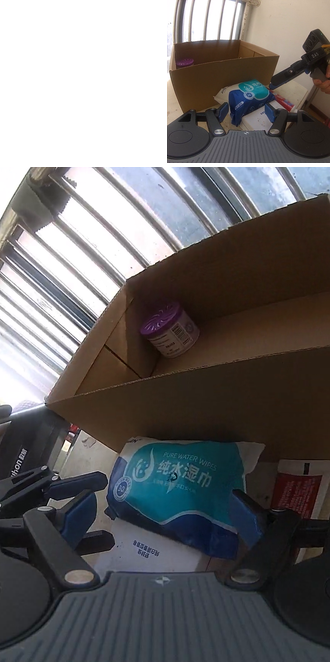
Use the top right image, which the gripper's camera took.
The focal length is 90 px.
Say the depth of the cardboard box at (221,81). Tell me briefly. The cardboard box at (221,81) lies at roughly 19.0 cm from the camera.
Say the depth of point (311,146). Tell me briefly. Point (311,146) lies at roughly 3.7 cm from the camera.
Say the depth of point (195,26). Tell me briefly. Point (195,26) lies at roughly 58.8 cm from the camera.
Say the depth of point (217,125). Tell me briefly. Point (217,125) lies at roughly 6.7 cm from the camera.
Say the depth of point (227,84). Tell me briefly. Point (227,84) lies at roughly 20.3 cm from the camera.
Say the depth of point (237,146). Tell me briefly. Point (237,146) lies at roughly 4.6 cm from the camera.
